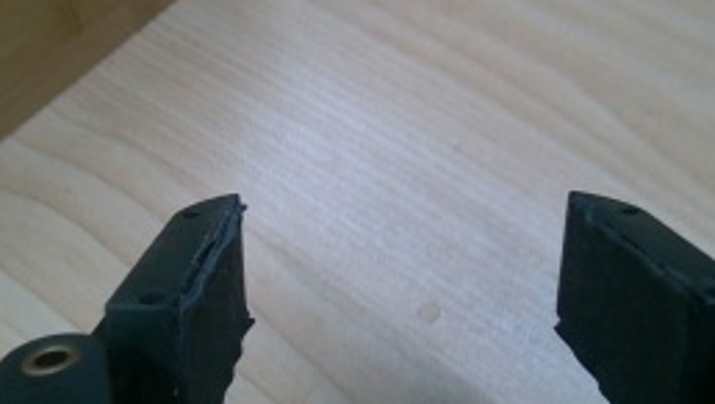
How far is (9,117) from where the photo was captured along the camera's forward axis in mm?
167

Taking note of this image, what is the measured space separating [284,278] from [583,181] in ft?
0.270

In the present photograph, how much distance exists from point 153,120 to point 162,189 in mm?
24

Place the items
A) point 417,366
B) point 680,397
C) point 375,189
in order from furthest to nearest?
point 375,189 → point 417,366 → point 680,397

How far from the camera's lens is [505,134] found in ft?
0.553

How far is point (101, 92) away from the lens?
17.8cm

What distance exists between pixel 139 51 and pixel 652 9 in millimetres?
163

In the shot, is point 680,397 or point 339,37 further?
point 339,37

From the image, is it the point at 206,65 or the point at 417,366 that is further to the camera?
the point at 206,65

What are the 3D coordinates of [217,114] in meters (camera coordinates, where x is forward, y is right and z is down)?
(0.173, -0.040, -0.025)

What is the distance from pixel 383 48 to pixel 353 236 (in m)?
0.066

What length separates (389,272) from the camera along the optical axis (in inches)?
5.81

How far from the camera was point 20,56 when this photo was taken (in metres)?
0.161

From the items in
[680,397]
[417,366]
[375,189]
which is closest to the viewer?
[680,397]

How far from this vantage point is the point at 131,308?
6.7cm

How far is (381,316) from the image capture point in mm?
142

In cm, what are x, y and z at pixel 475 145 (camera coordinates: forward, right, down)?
(16.6, 3.2, -1.6)

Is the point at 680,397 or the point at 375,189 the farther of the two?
the point at 375,189

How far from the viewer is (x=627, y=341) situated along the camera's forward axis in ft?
0.265

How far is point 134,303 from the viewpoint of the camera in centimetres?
6.8

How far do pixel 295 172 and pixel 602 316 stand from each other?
9.5 cm

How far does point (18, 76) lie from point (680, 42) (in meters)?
0.194

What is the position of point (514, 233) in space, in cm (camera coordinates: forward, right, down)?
(15.2, 3.9, 0.8)
